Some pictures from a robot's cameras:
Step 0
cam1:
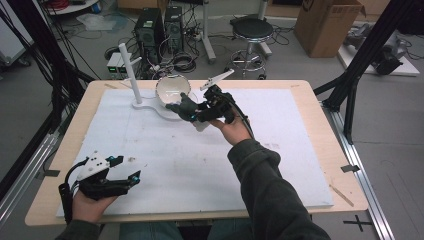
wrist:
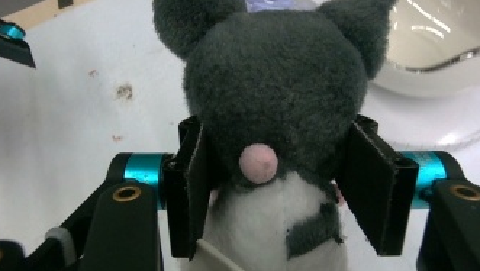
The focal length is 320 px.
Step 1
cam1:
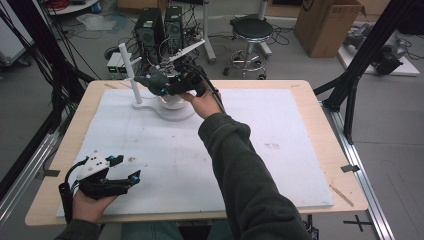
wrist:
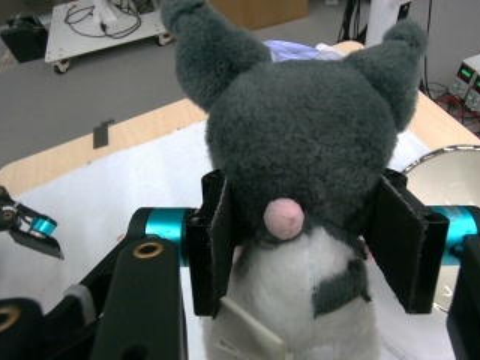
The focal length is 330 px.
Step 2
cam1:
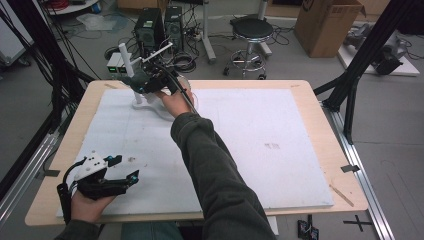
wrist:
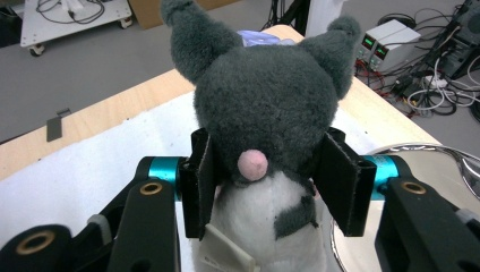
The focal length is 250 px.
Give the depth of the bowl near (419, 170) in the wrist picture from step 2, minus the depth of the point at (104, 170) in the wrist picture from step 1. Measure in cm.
-23.4 centimeters
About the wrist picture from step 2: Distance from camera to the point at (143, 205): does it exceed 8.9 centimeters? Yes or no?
no
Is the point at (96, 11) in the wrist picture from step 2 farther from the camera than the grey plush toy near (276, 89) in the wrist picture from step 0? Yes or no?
yes
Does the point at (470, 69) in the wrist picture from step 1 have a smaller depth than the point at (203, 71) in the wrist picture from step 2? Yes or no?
no
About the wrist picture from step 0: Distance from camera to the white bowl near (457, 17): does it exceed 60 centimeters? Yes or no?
no
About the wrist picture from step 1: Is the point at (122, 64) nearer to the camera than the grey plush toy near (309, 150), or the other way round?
the grey plush toy near (309, 150)
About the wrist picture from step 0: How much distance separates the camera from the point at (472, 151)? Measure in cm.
25.1 centimeters
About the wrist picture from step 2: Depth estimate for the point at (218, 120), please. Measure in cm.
7.6 centimeters
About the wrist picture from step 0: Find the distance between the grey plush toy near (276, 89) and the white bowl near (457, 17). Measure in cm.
28.3 centimeters
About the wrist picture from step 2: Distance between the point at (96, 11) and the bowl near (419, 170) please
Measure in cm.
193.9 centimeters
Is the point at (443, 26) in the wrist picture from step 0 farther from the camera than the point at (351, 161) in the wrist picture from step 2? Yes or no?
yes
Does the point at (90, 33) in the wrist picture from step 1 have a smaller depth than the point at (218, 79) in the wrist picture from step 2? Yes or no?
no
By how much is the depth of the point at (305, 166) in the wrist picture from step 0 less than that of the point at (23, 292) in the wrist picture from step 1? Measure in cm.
26.8 centimeters
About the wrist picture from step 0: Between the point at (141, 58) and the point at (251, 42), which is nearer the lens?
the point at (251, 42)
